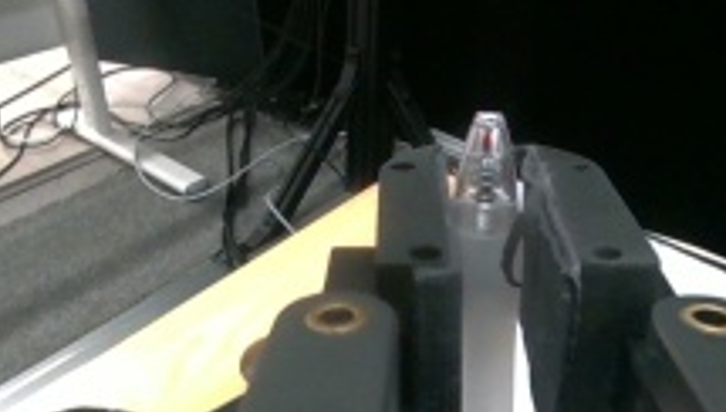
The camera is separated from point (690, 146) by 1.16 metres.
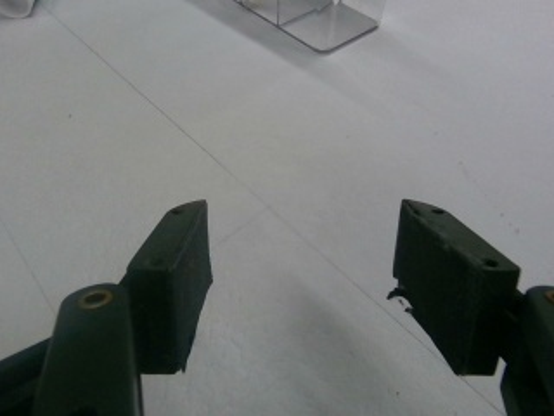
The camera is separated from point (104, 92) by 0.21 metres.
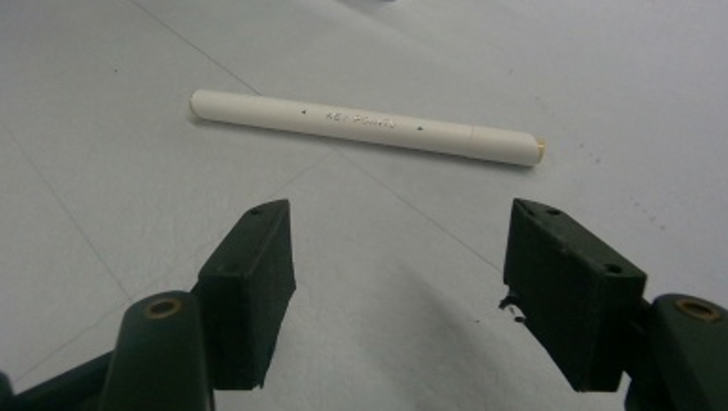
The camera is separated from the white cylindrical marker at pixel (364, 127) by 0.16 metres.
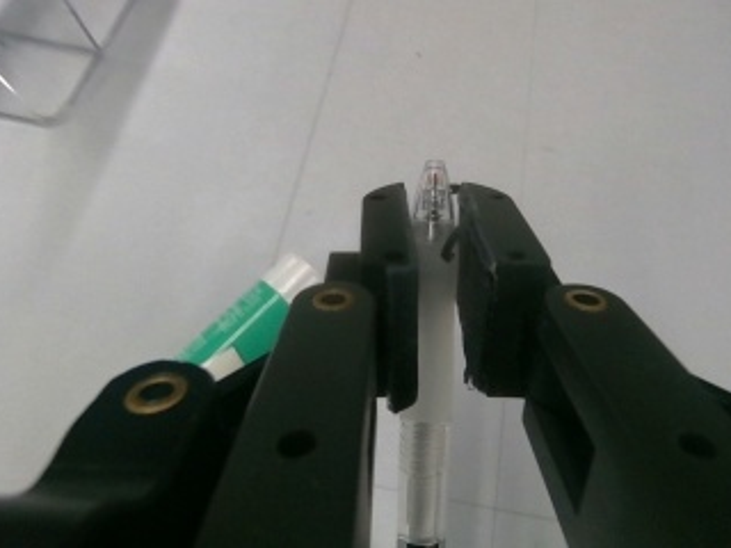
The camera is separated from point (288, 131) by 0.22 metres.
